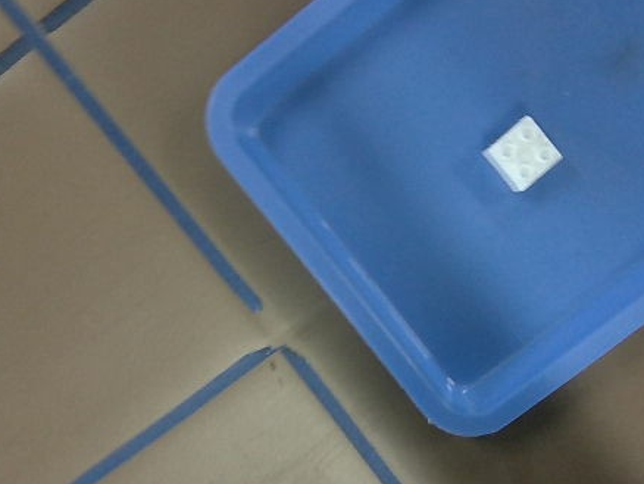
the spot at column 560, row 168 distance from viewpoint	0.43 m
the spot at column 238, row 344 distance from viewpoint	0.45 m
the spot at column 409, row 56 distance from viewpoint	0.43 m
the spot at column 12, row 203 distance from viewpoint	0.45 m
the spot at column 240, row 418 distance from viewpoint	0.45 m
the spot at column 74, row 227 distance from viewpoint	0.45 m
